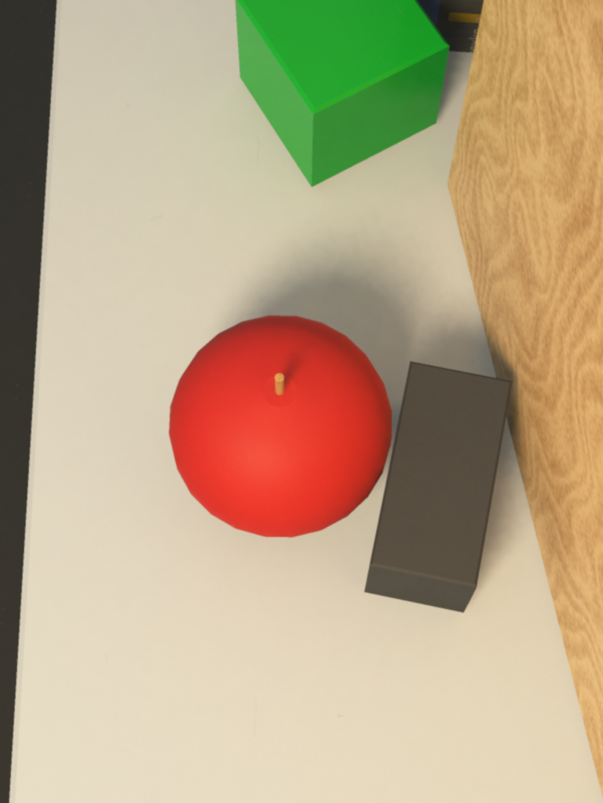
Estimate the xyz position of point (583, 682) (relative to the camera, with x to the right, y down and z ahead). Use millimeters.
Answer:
(81, 81, 432)

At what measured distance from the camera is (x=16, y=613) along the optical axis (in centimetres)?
136.0

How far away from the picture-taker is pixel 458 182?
0.483 metres

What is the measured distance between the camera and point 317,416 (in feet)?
1.352

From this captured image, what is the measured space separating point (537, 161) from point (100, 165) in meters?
0.180

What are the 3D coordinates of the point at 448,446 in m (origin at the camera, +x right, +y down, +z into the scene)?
(0.042, 0.013, 0.434)

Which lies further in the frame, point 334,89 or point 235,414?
point 334,89

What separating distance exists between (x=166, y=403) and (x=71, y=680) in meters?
0.091

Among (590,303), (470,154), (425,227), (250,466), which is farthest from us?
(425,227)

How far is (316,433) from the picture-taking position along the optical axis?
1.350 feet

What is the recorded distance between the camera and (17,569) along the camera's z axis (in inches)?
54.10

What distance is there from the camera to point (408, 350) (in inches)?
18.98

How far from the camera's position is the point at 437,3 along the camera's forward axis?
0.493 meters

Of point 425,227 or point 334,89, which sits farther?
point 425,227

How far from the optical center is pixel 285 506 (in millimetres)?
417

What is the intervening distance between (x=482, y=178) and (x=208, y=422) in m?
0.111

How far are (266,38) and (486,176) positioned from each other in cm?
8.4

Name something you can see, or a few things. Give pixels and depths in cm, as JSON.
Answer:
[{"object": "cube", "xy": [341, 75], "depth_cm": 46.0}]
